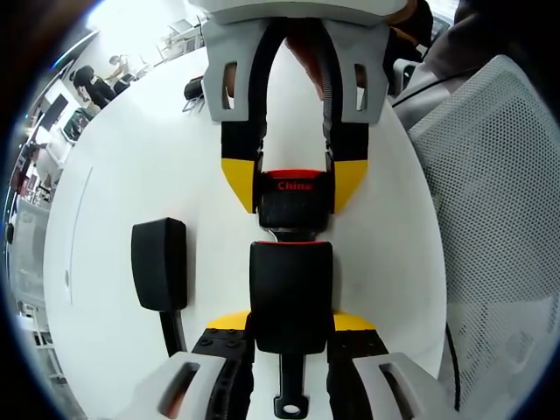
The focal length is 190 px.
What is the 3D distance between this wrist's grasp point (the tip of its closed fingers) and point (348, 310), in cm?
4.2

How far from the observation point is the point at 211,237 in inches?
5.67

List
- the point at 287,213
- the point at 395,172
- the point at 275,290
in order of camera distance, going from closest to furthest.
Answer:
1. the point at 275,290
2. the point at 287,213
3. the point at 395,172

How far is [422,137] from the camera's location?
0.515 feet

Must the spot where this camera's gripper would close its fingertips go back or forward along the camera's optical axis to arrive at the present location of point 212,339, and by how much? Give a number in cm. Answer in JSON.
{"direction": "back", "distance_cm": 4.9}

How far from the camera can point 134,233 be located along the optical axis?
118 mm

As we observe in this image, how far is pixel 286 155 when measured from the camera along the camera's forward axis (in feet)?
0.526

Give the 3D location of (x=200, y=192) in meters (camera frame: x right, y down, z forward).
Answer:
(-0.081, -0.027, 0.157)

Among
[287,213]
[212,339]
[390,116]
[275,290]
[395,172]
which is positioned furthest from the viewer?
[390,116]

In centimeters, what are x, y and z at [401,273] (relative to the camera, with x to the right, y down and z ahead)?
(9.0, 4.0, 12.4)

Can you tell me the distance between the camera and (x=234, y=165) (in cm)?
10.4

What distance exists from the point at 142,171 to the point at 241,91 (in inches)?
7.57

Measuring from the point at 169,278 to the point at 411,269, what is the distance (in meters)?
0.190

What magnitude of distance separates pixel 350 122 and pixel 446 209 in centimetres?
14.7

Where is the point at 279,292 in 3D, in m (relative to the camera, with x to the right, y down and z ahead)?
(-0.005, 0.040, 0.101)

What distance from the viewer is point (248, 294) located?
0.129m

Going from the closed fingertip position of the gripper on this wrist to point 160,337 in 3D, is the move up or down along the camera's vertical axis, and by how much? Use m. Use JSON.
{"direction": "down", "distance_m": 0.052}

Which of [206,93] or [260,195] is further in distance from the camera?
[260,195]

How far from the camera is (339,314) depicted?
0.313 ft

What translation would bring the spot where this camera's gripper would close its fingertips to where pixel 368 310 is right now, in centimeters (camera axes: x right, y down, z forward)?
(5.7, 0.7, 0.3)

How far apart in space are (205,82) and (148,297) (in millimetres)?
157

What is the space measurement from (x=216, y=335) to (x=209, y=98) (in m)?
0.120

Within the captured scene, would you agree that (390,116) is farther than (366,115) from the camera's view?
Yes

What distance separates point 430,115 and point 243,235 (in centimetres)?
24.6

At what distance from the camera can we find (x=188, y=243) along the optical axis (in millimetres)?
144

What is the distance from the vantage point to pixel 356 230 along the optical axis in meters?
0.137

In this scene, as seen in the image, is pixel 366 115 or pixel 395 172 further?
pixel 395 172
